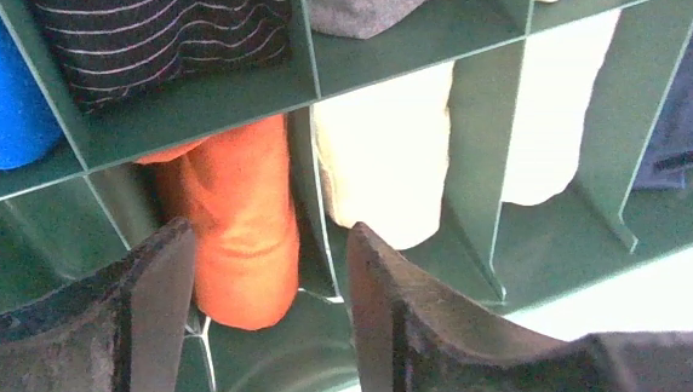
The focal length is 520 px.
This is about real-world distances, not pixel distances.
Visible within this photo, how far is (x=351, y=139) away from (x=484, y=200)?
0.187ft

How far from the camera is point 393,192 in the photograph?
0.20 metres

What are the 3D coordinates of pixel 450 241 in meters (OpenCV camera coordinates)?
(0.043, 0.019, 0.231)

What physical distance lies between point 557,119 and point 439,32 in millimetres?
76

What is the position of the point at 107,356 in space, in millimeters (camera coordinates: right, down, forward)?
(-35, 23, 74)

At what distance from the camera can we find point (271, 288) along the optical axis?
19.2cm

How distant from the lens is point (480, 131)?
18.4cm

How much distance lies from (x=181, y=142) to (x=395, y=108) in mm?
77

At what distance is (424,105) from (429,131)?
12mm

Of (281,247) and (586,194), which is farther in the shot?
(586,194)

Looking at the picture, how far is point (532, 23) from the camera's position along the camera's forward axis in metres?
0.15

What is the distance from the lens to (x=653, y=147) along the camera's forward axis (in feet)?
0.73

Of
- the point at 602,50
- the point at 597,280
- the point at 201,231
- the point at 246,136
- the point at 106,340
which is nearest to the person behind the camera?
the point at 106,340

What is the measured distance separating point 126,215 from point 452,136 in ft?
0.39

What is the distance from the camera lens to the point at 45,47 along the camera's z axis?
10.9 centimetres

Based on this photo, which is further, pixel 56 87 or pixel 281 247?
pixel 281 247

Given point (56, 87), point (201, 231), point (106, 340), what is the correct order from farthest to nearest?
point (201, 231) → point (56, 87) → point (106, 340)

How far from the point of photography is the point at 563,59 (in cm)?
18.1

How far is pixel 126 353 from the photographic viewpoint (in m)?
0.08

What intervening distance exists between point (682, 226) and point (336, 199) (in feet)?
0.49

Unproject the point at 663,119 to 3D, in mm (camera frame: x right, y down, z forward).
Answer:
(122, -30, 213)

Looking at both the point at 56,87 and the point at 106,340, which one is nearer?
the point at 106,340

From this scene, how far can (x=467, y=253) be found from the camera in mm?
228
